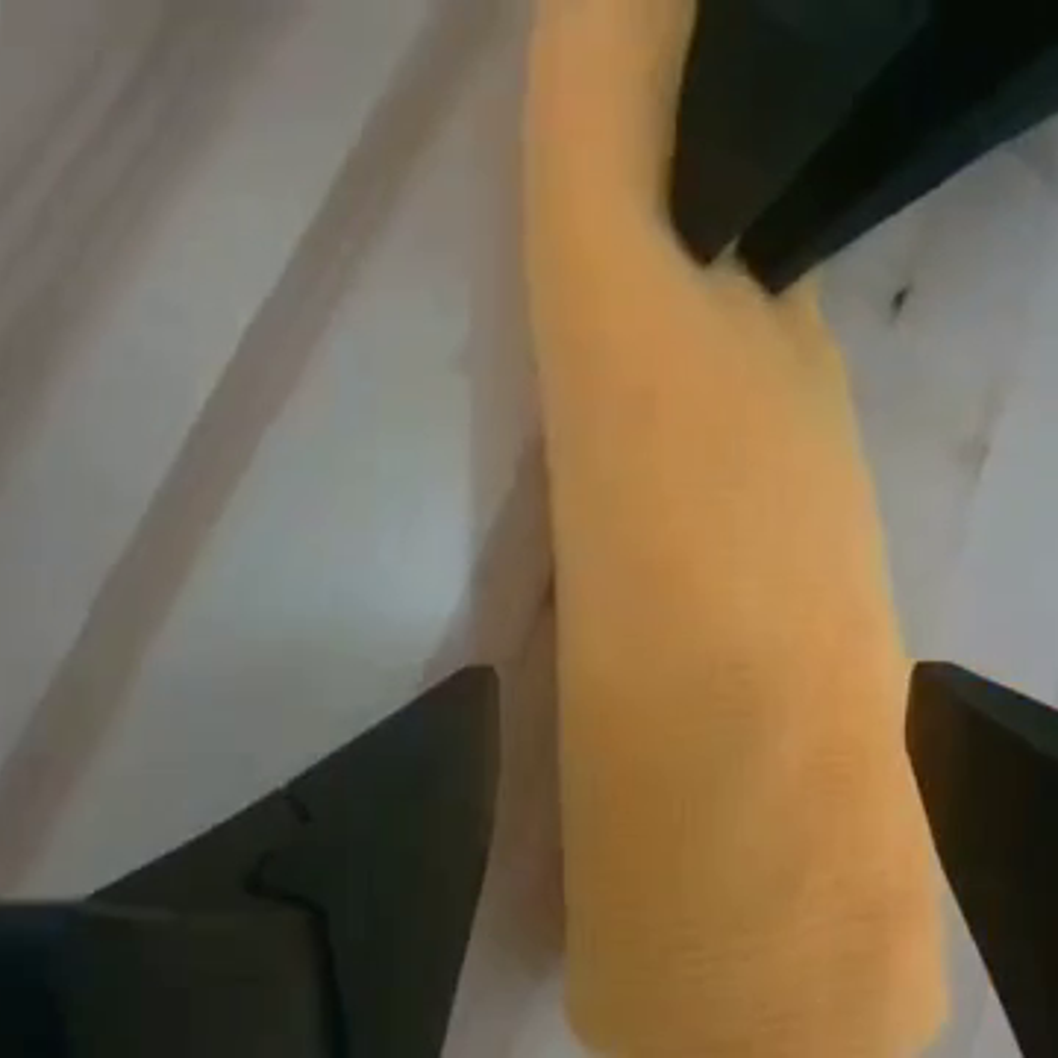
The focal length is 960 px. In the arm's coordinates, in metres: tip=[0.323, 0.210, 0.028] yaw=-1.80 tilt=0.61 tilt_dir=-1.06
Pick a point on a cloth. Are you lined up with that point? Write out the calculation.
Cloth: pixel (750, 871)
Spot straight below the gripper: (609, 674)
Gap right in the picture ≈ 0.018 m
Gap up in the picture ≈ -0.027 m
Picture right, in the arm's axes = (cos(yaw), sin(yaw)) = (cos(-1.80), sin(-1.80)) = (-0.227, -0.974)
Picture up, in the arm's axes = (-sin(yaw), cos(yaw)) = (0.974, -0.227)
Move = gap right × picture right + gap up × picture up = 0.018 × (-0.227, -0.974) + (-0.027) × (0.974, -0.227) = (-0.030, -0.011) m
Target = tip + move = (0.323, 0.210) + (-0.030, -0.011) = (0.293, 0.199) m
Distance to move = √((-0.030)² + (-0.011)²) = 0.032 m
Lined up (within 0.02 m)? 0.032 ≥ 0.02, so no
